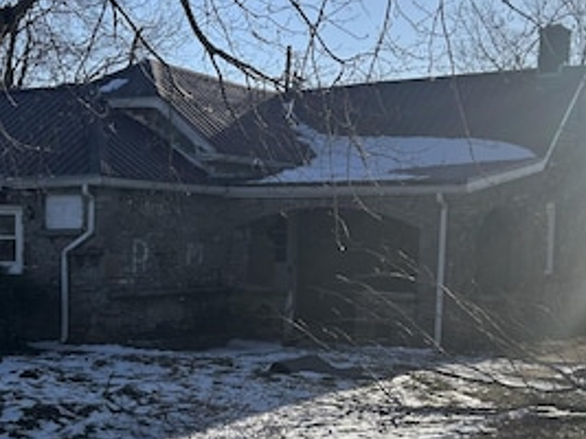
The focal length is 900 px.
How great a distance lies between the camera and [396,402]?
1090 centimetres

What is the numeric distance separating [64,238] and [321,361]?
462 centimetres

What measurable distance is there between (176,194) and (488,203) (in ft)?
17.8

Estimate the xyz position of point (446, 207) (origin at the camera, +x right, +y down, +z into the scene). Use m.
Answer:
(2.47, -0.17, 15.34)

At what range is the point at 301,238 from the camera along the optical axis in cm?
1862

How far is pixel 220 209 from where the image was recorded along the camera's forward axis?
17148mm

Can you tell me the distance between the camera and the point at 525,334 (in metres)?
17.9

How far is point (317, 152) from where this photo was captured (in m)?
18.0

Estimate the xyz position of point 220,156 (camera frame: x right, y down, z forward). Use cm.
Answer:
(-139, -117, 1714)

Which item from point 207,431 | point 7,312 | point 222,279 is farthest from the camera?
point 222,279

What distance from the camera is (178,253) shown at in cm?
1593

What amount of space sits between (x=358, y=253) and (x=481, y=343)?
12.9ft

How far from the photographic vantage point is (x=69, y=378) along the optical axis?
10724mm

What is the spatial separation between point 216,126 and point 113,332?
5.42 m

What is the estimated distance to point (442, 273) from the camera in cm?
1527

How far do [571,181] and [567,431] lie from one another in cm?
1144

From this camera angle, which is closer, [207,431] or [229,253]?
[207,431]

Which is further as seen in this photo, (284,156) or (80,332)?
(284,156)

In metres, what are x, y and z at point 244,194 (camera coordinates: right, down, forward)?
(-0.92, -0.46, 16.98)

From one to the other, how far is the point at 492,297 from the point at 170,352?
6293 mm

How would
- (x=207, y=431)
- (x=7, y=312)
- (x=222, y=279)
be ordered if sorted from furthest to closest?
(x=222, y=279) > (x=7, y=312) > (x=207, y=431)

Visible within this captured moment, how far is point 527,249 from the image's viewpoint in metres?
18.4
